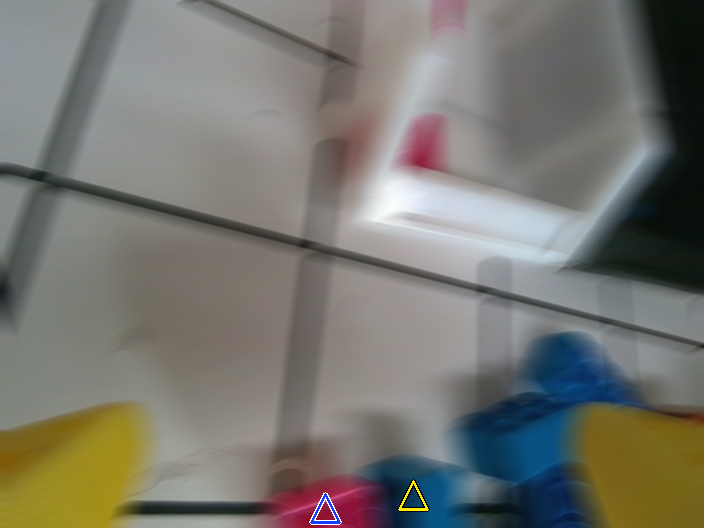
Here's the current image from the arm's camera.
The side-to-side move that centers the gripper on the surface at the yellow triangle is 0.02 meters right.
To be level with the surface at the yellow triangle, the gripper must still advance 0.03 meters.
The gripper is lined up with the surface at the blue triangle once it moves 0.01 meters left and 0.07 meters down.
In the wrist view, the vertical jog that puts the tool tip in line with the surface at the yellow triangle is 0.06 meters down.
